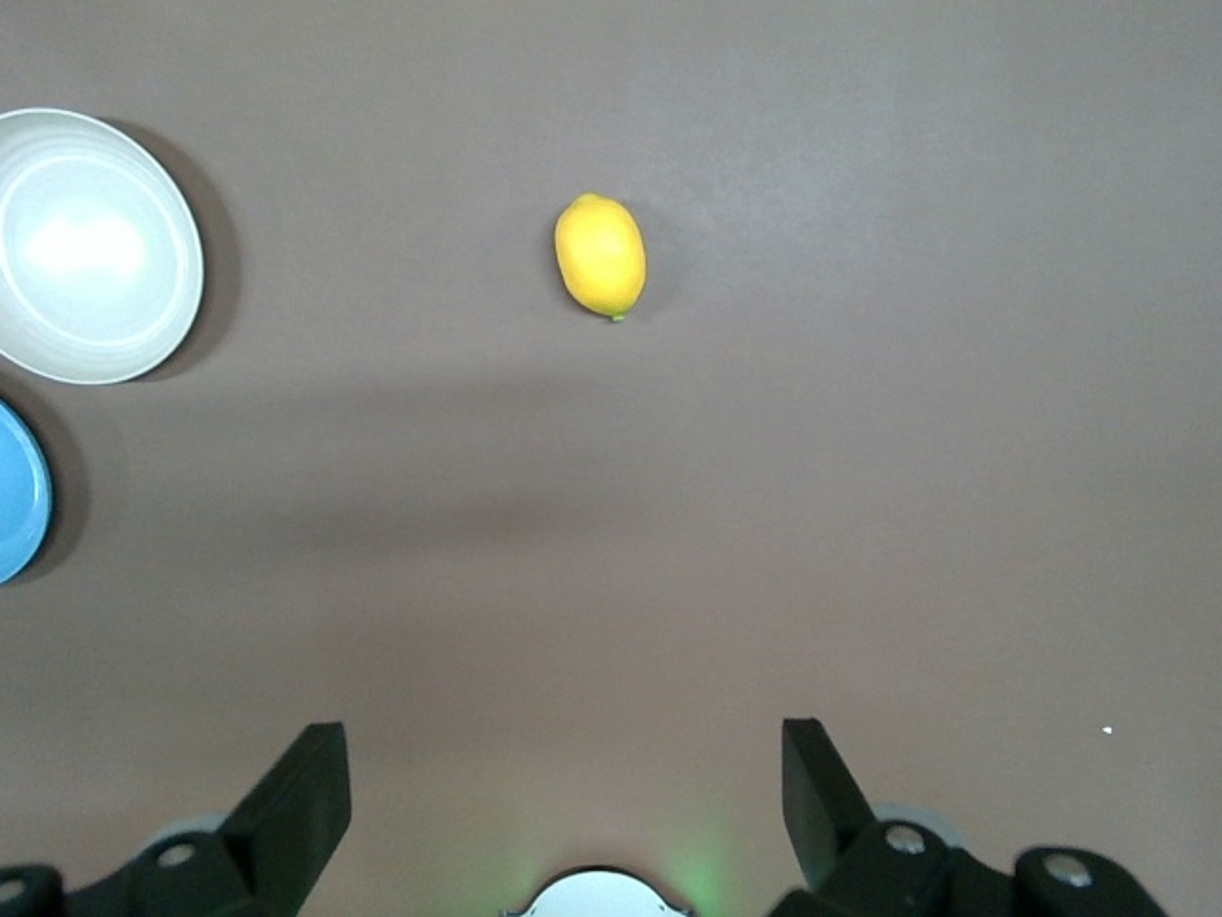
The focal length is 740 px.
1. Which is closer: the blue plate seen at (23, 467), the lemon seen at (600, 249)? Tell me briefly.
The lemon, it seems.
